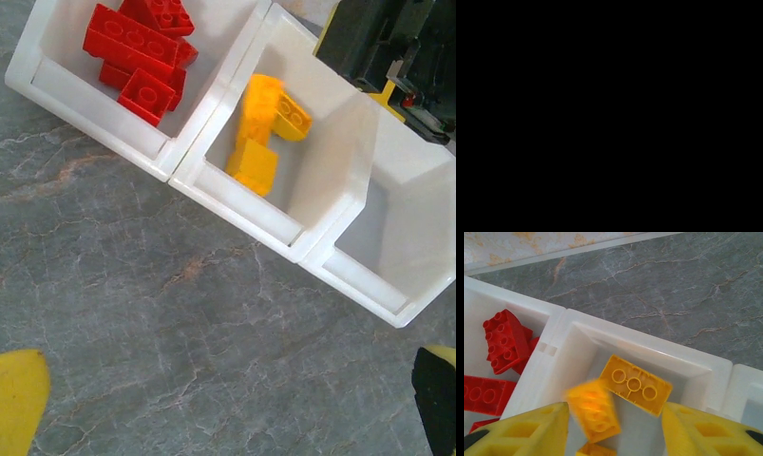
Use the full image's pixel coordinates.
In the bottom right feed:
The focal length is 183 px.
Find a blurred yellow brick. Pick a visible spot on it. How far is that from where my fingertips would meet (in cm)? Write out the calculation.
Where the fingertips would meet: pixel (616, 411), depth ≈ 9.3 cm
Blurred yellow brick: pixel (593, 411), depth ≈ 15.8 cm
Forward = object depth - fingertip depth = 15.8 - 9.3 = 6.5 cm
Right of the fingertips ≈ -1.9 cm
Down from the fingertips ≈ 2.5 cm
Straight-line distance = √(forward² + right² + down²) = √(6.5² + (-1.9)² + 2.5²) = 7.2 cm
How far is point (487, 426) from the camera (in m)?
0.066
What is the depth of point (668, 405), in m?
0.086
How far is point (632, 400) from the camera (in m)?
0.165
